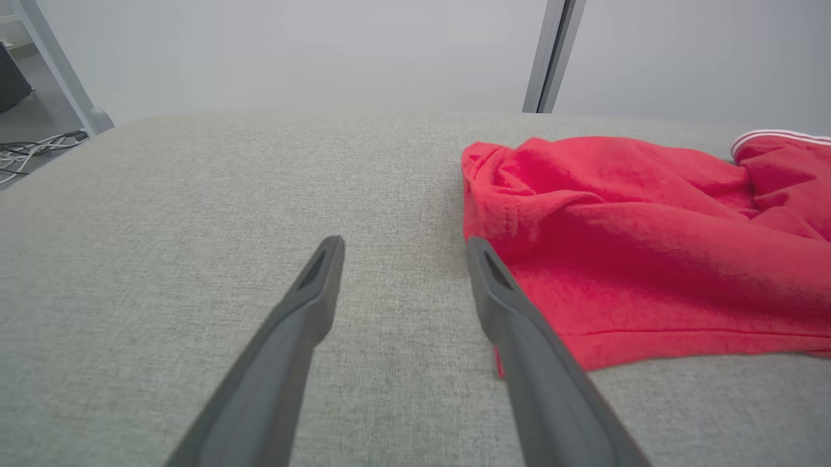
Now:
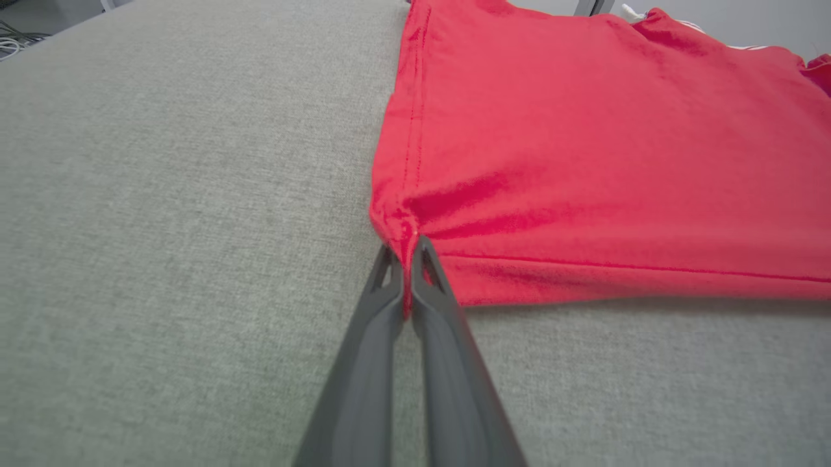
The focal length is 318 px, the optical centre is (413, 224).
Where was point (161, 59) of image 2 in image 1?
[80, 241]
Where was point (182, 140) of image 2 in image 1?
[76, 370]
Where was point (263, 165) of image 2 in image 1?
[154, 403]
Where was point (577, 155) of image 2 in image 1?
hidden
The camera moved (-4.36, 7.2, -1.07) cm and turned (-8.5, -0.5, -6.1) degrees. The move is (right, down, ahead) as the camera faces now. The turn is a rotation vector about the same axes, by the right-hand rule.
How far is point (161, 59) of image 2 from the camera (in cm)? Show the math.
Match in image 1: (80, 241)
Lens distortion: too large to triangulate
Estimated depth ≈ 21.0 cm
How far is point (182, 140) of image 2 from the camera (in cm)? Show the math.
Match in image 1: (76, 370)
Lens distortion: too large to triangulate
Estimated depth ≈ 15.7 cm
